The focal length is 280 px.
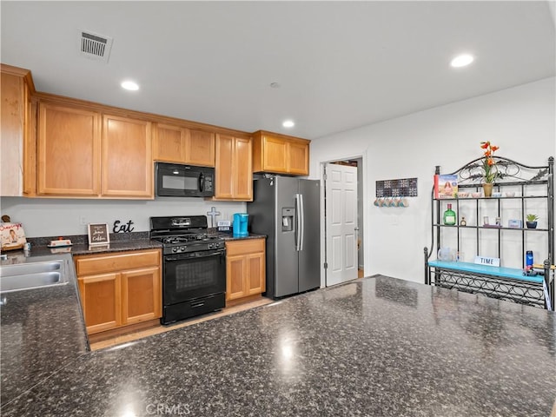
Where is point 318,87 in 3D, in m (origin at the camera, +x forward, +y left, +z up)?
(2.52, -0.36, 1.08)

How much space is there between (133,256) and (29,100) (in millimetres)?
1662

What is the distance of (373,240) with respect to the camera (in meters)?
3.61

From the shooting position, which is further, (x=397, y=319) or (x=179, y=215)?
(x=179, y=215)

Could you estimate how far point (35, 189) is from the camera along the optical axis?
105 inches

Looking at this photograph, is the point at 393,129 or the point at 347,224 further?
the point at 347,224

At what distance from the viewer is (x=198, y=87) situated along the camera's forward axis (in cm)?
252

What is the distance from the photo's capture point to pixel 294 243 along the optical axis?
13.1ft

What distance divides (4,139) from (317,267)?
3713 millimetres

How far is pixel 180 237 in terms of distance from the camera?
11.2 ft

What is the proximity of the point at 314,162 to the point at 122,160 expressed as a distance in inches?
105

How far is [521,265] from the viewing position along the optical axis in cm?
246

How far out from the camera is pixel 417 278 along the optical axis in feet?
10.4

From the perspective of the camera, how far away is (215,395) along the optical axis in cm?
59

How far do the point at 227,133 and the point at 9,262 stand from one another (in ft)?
8.66

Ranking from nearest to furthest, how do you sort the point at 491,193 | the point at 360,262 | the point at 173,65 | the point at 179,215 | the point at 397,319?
1. the point at 397,319
2. the point at 173,65
3. the point at 491,193
4. the point at 179,215
5. the point at 360,262

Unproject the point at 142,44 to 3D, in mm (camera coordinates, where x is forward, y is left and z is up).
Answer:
(1851, 890, 1072)

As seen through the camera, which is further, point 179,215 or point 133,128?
point 179,215

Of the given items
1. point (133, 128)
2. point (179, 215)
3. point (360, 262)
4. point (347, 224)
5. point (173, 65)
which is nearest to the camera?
point (173, 65)

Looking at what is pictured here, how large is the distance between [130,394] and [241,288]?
10.4 ft

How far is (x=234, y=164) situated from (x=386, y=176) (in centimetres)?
201

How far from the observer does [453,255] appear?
282cm

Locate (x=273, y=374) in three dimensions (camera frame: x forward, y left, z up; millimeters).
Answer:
(673, 11, -396)
